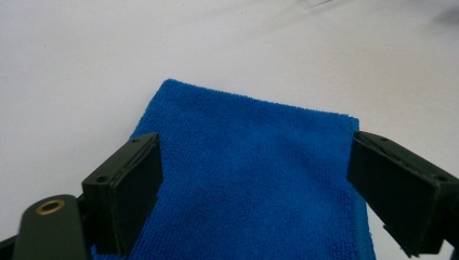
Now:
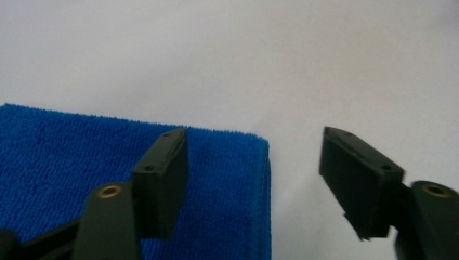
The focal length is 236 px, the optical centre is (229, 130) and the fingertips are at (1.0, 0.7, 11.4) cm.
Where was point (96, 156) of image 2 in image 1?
[233, 119]
